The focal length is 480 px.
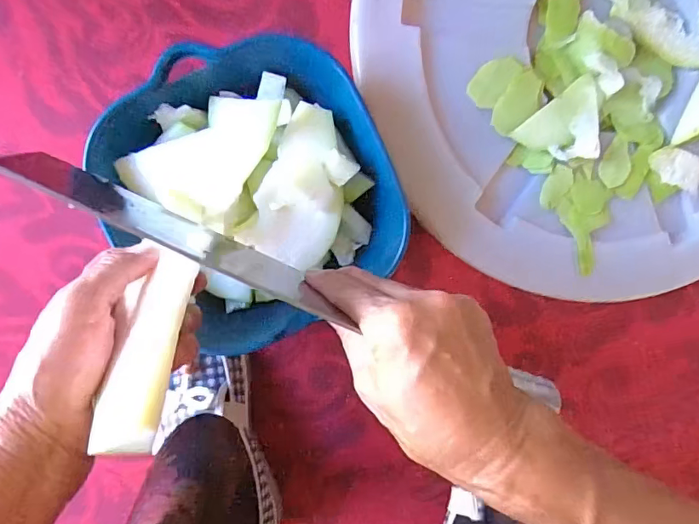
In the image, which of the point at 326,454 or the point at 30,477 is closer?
the point at 30,477

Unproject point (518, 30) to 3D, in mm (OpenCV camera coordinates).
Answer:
(153, -210, 438)

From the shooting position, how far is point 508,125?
17.11 inches

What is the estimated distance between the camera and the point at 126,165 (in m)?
0.37

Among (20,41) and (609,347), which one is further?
(609,347)

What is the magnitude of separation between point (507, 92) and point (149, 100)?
11.82 inches

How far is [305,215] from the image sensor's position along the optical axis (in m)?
0.39

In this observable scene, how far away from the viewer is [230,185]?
367 millimetres

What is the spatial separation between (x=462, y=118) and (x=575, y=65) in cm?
12.2

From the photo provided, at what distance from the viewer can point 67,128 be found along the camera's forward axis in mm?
426

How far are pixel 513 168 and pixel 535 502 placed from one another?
306mm

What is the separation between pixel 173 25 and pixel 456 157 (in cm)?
27.7

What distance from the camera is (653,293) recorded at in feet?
1.55

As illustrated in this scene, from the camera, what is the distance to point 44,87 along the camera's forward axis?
0.42 metres

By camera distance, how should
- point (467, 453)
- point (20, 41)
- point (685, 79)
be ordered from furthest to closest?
point (685, 79) → point (20, 41) → point (467, 453)

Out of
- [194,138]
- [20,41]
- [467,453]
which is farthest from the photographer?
[20,41]

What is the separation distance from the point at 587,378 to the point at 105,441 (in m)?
0.44

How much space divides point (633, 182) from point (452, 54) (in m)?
0.21

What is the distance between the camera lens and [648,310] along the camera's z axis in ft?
1.59

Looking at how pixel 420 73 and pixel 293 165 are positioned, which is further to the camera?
pixel 420 73

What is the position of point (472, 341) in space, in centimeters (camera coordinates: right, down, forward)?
(6.0, 3.8, 23.4)

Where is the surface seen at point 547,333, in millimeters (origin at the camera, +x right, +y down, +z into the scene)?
(191, 69, 469)

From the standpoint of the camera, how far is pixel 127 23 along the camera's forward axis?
42.4 cm
